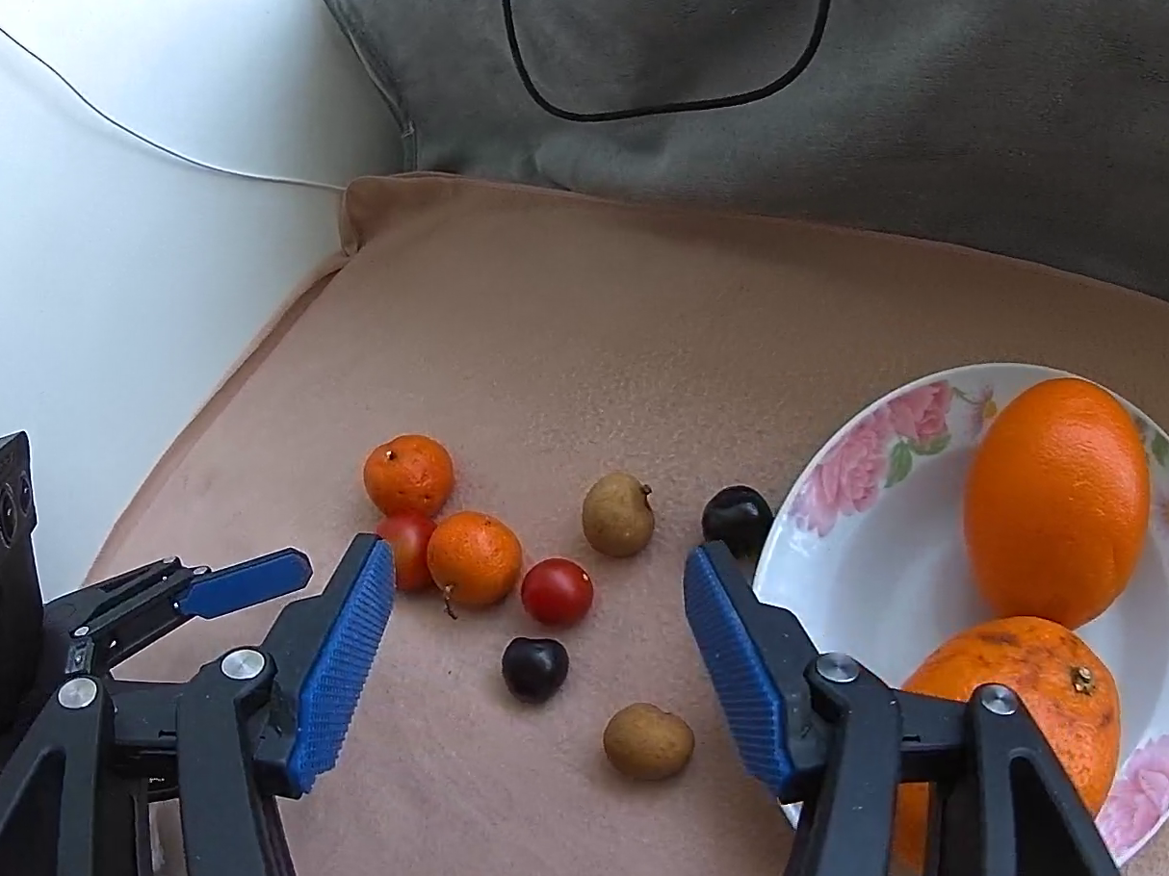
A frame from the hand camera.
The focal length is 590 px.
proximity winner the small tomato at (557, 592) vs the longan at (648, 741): the longan
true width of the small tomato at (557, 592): 1 in
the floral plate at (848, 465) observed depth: 7 in
